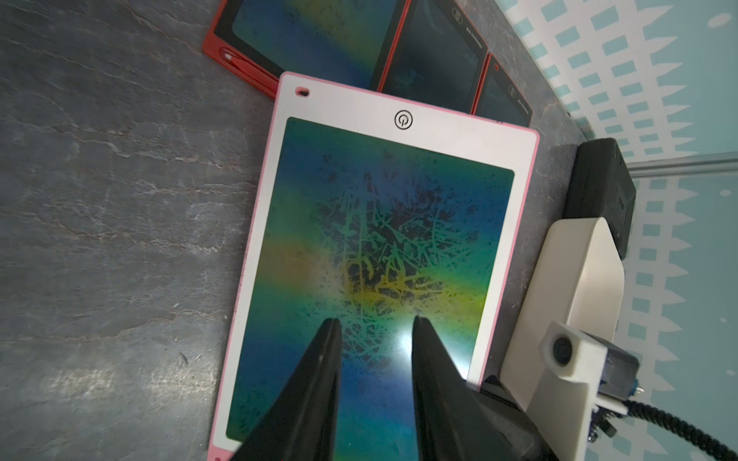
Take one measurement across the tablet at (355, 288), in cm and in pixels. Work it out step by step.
Actual size ≈ 18.6 cm
Opposite edges: (243, 265), (495, 318)
Size in pixels = √((495 - 243)² + (318 - 265)²) = 258 px
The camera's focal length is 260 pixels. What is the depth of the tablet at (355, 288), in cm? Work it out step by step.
Distance from the camera = focal length · actual size / size in pixels = 260 · 18.6 / 258 = 18.7 cm
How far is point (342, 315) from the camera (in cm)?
18.6
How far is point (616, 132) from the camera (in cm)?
52.1
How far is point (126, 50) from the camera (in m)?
0.18
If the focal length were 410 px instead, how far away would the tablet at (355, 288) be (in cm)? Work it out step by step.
Distance from the camera = focal length · actual size / size in pixels = 410 · 18.6 / 258 = 29.6 cm
